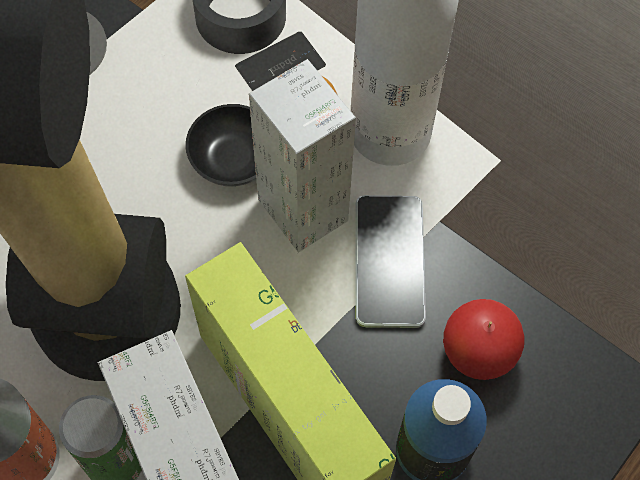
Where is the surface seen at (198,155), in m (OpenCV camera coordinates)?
(-0.126, -0.088, 1.165)

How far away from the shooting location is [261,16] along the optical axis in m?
1.194

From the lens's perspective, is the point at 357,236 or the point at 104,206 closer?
the point at 104,206

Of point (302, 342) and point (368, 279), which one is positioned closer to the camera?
point (302, 342)

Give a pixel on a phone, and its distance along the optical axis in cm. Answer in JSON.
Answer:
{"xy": [389, 261], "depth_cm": 112.0}

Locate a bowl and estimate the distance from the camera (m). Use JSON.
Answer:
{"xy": [223, 145], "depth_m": 1.178}

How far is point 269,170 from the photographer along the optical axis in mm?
1051

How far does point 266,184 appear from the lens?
3.577 feet

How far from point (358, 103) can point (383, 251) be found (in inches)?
5.90

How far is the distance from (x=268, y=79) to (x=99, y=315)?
369 mm

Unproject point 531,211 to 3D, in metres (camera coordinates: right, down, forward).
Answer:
(0.331, -0.045, 1.754)

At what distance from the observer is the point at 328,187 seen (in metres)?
1.045

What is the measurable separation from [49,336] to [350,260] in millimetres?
303

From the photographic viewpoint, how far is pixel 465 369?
1041 millimetres

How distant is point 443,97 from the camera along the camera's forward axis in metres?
1.674

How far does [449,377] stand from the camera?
1.080 metres

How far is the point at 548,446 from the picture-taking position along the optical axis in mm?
1053

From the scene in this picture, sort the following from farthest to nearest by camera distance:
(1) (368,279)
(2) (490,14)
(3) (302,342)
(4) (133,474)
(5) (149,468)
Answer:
1. (2) (490,14)
2. (1) (368,279)
3. (4) (133,474)
4. (3) (302,342)
5. (5) (149,468)

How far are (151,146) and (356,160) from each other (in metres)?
0.217
